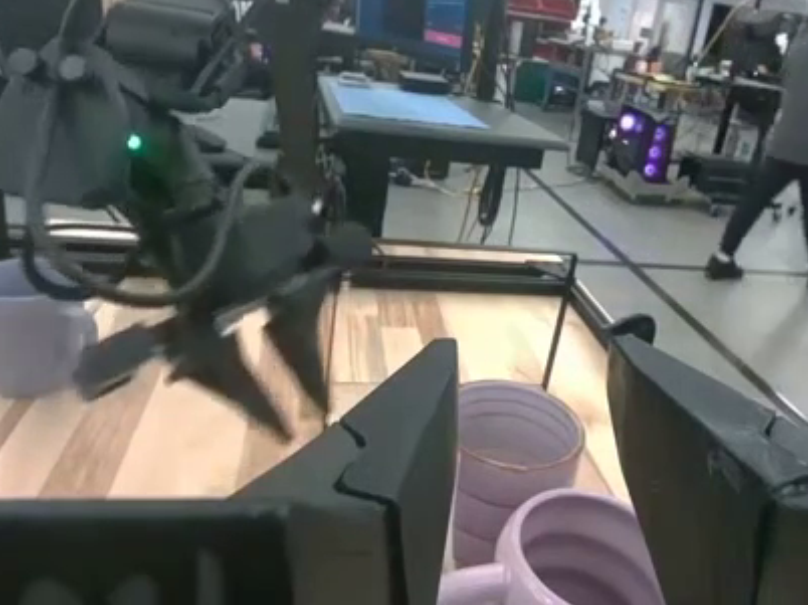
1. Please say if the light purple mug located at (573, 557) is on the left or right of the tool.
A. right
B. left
A
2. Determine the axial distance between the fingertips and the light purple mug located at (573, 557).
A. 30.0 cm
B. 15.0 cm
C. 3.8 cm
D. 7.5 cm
B
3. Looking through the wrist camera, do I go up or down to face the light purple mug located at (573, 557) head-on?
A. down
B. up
A
